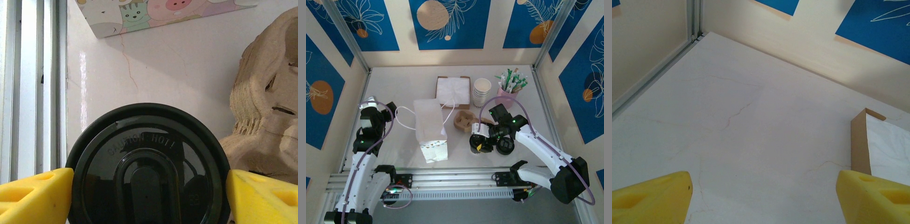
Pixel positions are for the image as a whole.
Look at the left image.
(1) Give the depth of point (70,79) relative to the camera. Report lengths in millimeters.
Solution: 221 millimeters
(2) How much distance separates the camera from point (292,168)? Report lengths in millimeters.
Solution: 127 millimeters
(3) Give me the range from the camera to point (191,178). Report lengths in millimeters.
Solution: 89 millimeters
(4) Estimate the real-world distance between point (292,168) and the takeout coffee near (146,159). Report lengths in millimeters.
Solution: 111 millimeters
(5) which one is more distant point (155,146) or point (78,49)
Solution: point (78,49)
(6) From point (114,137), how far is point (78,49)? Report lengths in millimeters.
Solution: 177 millimeters
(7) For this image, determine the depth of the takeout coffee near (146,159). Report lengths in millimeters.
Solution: 87 millimeters
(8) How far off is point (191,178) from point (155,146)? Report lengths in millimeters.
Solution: 24 millimeters
